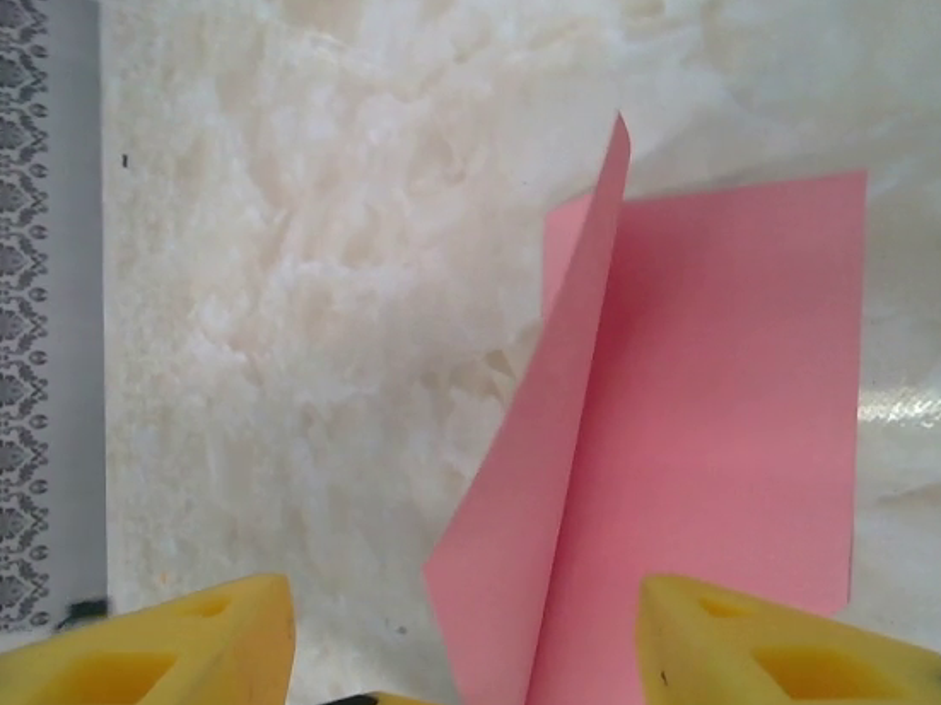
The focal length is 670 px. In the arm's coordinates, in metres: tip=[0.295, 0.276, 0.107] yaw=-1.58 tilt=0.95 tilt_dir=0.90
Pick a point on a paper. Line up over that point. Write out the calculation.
Paper: pixel (709, 468)
Where the gripper would land: (770, 519)
Error right in the image ≈ -0.015 m
Error up in the image ≈ 0.012 m
Image right, in the arm's axes = (cos(yaw), sin(yaw)) = (cos(-1.58), sin(-1.58)) = (-0.009, -1.000)
Image up, in the arm's axes = (-sin(yaw), cos(yaw)) = (1.000, -0.009)
Move = error right × image right + error up × image up = -0.015 × (-0.009, -1.000) + 0.012 × (1.000, -0.009) = (0.012, 0.015) m
Goal = tip + move = (0.295, 0.276) + (0.012, 0.015) = (0.307, 0.291) m
Length of the move = √(0.012² + 0.015²) = 0.019 m
Lined up already (within 0.02 m)? 0.019 < 0.02, so yes
